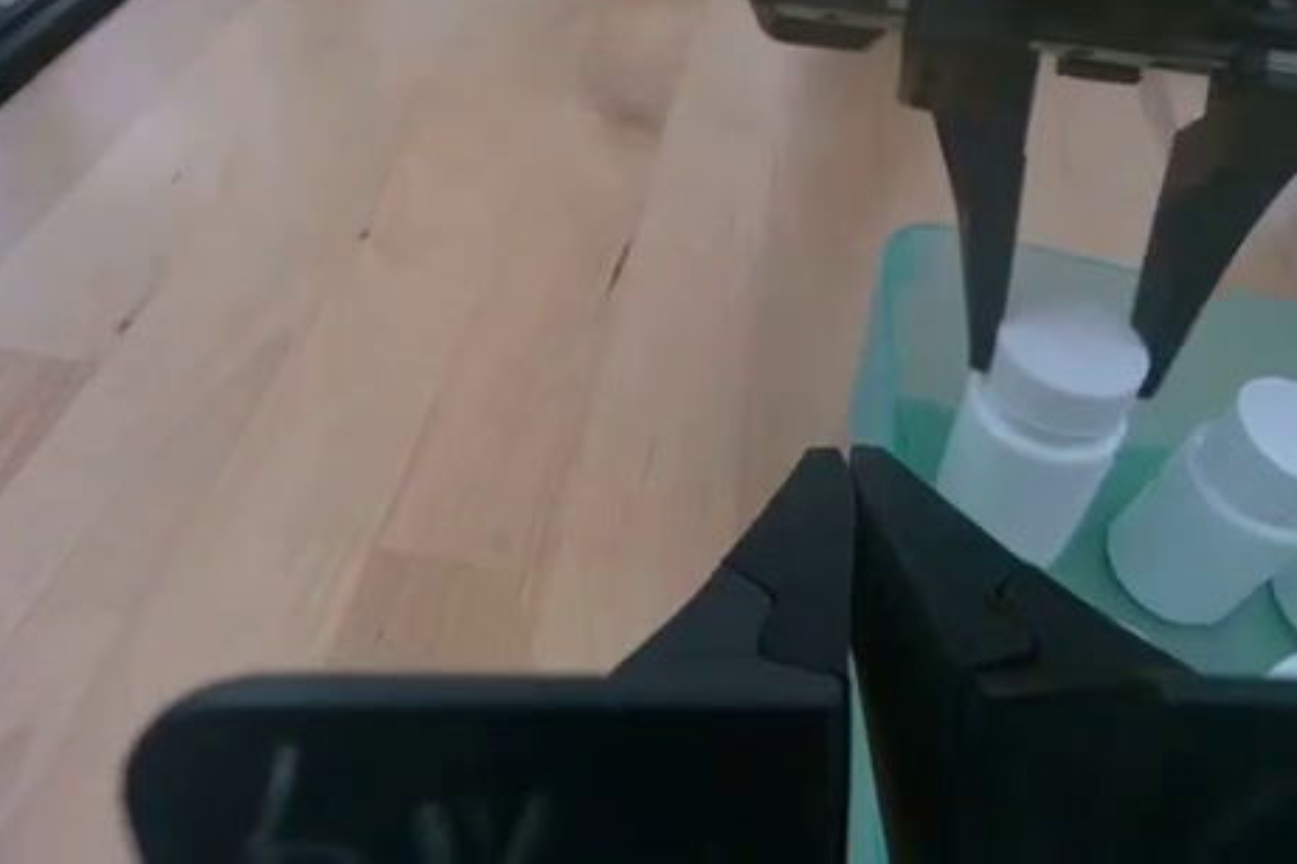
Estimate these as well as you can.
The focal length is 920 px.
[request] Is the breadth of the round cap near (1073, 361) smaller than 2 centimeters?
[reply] nope
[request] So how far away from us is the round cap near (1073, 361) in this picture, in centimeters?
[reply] 21.3 centimeters
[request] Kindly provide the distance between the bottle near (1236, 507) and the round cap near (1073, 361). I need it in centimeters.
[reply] 6.6 centimeters
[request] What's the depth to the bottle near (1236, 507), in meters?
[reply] 0.234 meters
